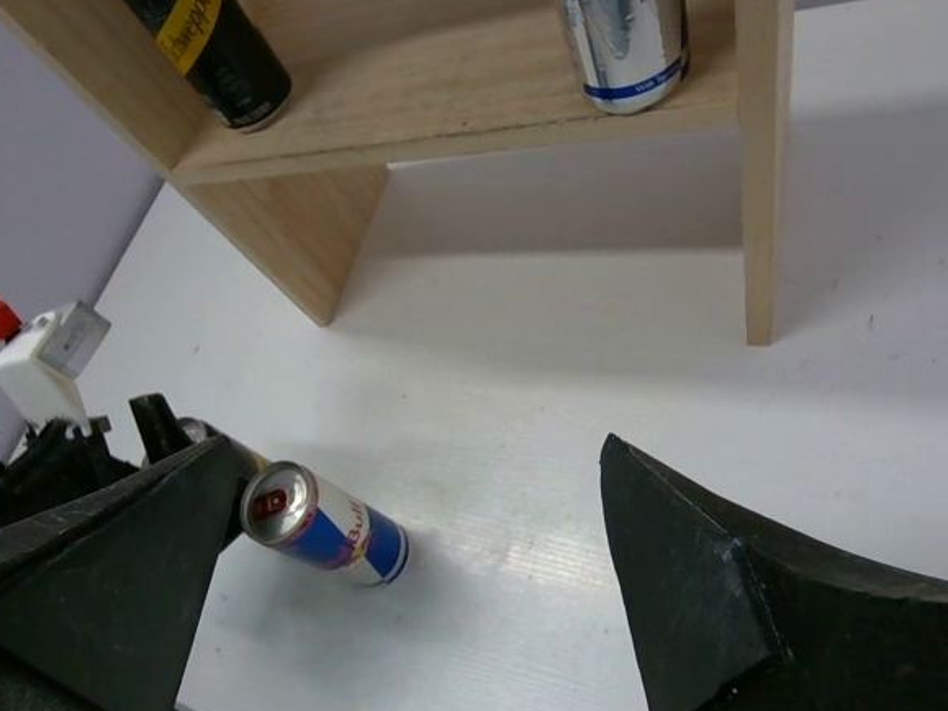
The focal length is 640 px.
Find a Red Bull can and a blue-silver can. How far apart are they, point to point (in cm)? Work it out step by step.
Red Bull can: pixel (295, 511), depth: about 37.7 cm
Blue-silver can: pixel (629, 35), depth: about 26.6 cm
Gap across the image: about 27.6 cm
Depth gap = 37.7 - 26.6 = 11.1 cm
Distance = sqrt(gap across the image^2 + depth gap^2) = sqrt(27.6^2 + 11.1^2) = 29.7 cm
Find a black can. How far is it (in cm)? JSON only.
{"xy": [200, 27], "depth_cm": 36.8}
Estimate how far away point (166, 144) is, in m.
0.450
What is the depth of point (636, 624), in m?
0.122
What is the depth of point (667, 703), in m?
0.105
